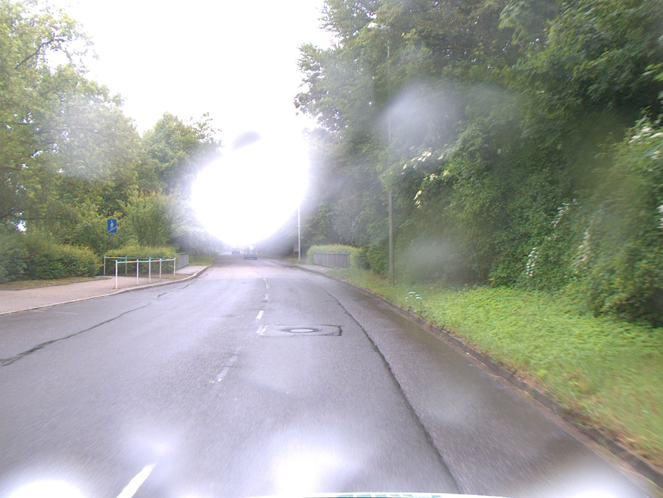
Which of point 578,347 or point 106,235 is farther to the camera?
point 106,235

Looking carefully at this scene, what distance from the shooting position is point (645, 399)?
18.2ft

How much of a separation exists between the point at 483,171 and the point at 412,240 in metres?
6.70

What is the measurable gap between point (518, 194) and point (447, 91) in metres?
4.29

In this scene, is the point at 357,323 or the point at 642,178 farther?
the point at 357,323

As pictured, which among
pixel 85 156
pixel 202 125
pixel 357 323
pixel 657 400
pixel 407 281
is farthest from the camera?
pixel 202 125

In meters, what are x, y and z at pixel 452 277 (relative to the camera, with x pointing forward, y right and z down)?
(22.45, 4.09, 0.90)

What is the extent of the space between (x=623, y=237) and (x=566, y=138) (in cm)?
671

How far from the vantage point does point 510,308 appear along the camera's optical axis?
42.2 ft

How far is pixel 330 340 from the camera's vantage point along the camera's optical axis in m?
11.3

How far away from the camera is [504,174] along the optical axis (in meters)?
16.4

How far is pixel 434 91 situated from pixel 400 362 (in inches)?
455

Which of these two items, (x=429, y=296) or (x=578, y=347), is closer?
(x=578, y=347)

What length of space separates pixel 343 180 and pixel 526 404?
28467 millimetres

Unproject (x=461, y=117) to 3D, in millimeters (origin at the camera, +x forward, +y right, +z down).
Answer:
(20406, 3994, -3836)

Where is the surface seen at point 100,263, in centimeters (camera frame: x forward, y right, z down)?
(3754, -1279, 78)

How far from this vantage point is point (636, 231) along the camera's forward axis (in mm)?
8675

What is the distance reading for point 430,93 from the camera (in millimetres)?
18831

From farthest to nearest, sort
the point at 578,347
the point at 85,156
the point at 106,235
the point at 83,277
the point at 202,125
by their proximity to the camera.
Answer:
the point at 202,125 > the point at 106,235 > the point at 83,277 > the point at 85,156 > the point at 578,347

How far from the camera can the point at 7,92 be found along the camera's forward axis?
24192 millimetres

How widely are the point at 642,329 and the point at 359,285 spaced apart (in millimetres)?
18492

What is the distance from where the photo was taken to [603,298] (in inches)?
404

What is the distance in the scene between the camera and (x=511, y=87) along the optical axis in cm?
1665
